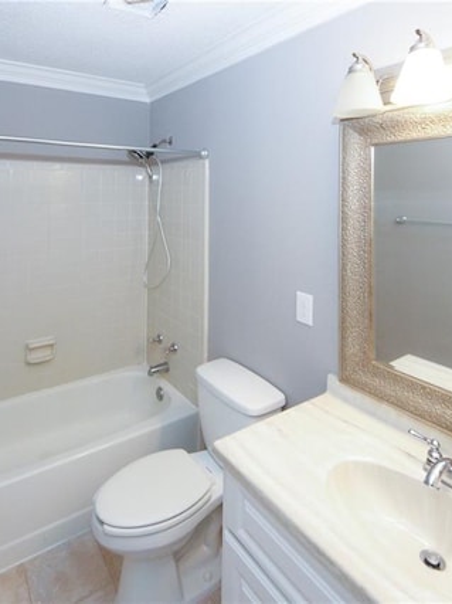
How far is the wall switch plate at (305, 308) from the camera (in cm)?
149.9
